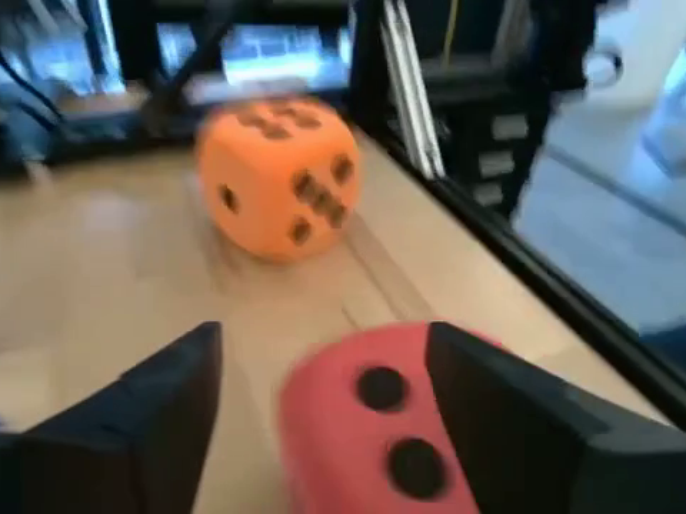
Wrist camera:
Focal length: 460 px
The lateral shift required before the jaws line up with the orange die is 10 millimeters left.
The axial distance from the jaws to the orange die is 171 millimeters.
